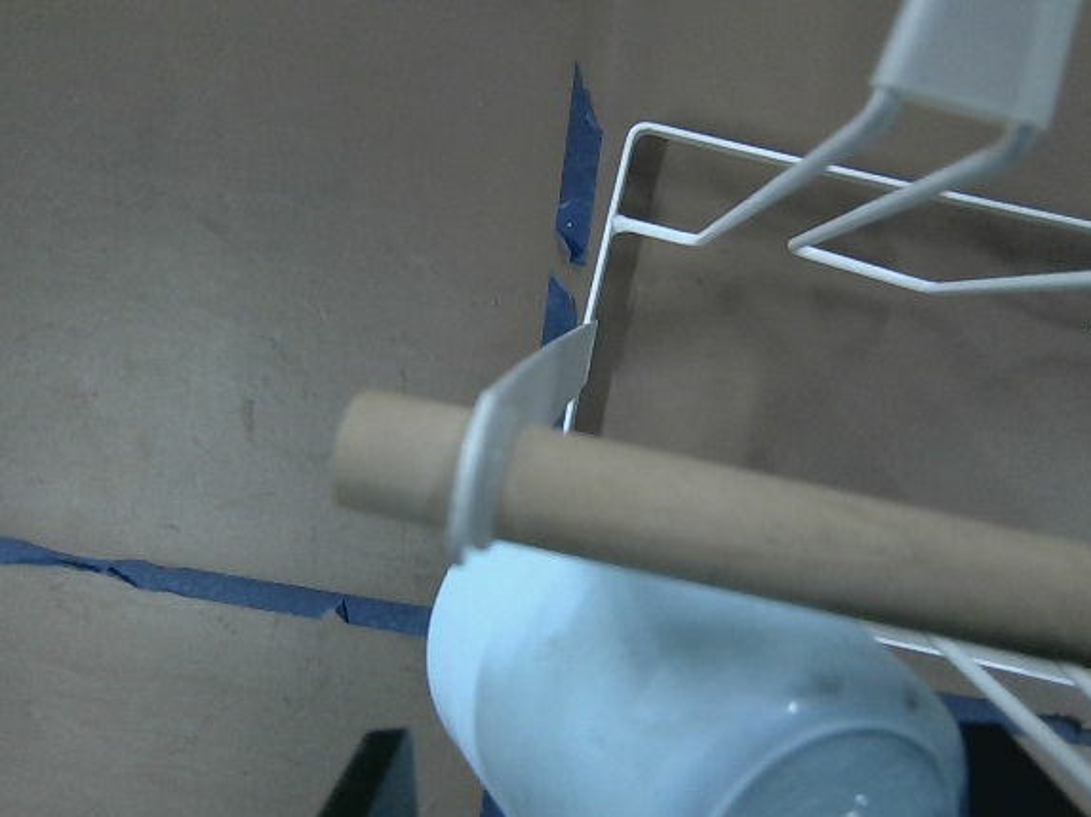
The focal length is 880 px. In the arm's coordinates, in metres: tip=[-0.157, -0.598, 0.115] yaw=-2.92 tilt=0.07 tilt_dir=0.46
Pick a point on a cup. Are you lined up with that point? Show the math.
Cup: at (667, 732)
Going straight down, the gripper lands at: (678, 574)
Gap right in the picture ≈ -0.003 m
Gap up in the picture ≈ 0.020 m, after correcting for the viewing angle (in raw pixels, the point is below the landing spot)
Picture right, in the arm's axes = (cos(yaw), sin(yaw)) = (cos(-2.92), sin(-2.92)) = (-0.976, -0.220)
Picture up, in the arm's axes = (-sin(yaw), cos(yaw)) = (0.220, -0.976)
Move = gap right × picture right + gap up × picture up = -0.003 × (-0.976, -0.220) + 0.020 × (0.220, -0.976) = (0.007, -0.019) m
Goal = tip + move = (-0.157, -0.598) + (0.007, -0.019) = (-0.150, -0.617) m
Length of the move = √(0.007² + (-0.019)²) = 0.02025 m
Lined up (within 0.02 m)? 0.02025 ≥ 0.02, so no
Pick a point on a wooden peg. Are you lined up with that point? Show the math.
Wooden peg: at (857, 541)
Going straight down, the gripper lands at: (678, 574)
Gap right in the picture ≈ 0.017 m
Gap up in the picture ≈ 0.055 m
Picture right, in the arm's axes = (cos(yaw), sin(yaw)) = (cos(-2.92), sin(-2.92)) = (-0.976, -0.220)
Picture up, in the arm's axes = (-sin(yaw), cos(yaw)) = (0.220, -0.976)
Move = gap right × picture right + gap up × picture up = 0.017 × (-0.976, -0.220) + 0.055 × (0.220, -0.976) = (-0.004, -0.057) m
Goal = tip + move = (-0.157, -0.598) + (-0.004, -0.057) = (-0.161, -0.655) m
Length of the move = √((-0.004)² + (-0.057)²) = 0.057 m
Lined up (within 0.02 m)? 0.057 ≥ 0.02, so no
